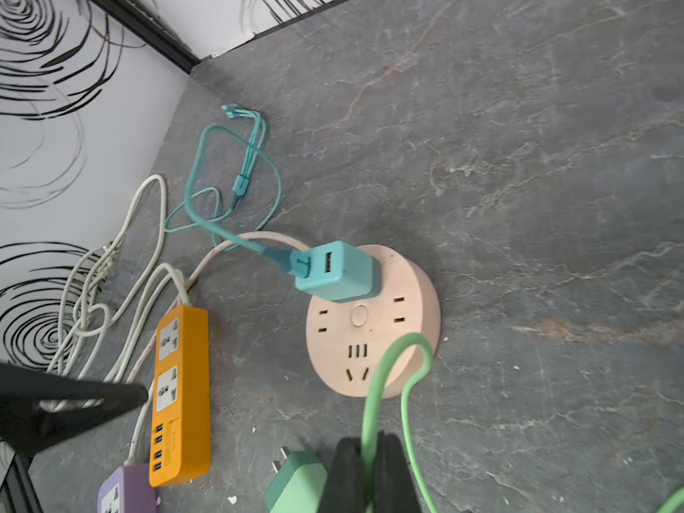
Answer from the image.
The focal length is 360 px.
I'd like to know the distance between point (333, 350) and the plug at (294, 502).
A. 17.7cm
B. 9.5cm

B

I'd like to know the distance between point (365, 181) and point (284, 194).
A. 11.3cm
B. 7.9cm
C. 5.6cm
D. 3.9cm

A

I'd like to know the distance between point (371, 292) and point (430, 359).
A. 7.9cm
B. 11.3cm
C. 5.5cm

C

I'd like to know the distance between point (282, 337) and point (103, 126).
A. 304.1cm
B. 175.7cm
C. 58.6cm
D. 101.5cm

C

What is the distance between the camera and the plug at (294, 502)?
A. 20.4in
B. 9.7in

B

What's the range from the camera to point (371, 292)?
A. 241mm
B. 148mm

A

